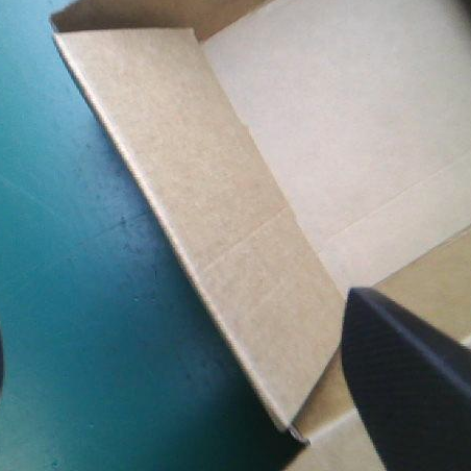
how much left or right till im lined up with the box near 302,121 Right 8.2 centimetres.
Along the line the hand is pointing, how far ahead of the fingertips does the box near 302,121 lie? Approximately 20.4 centimetres.
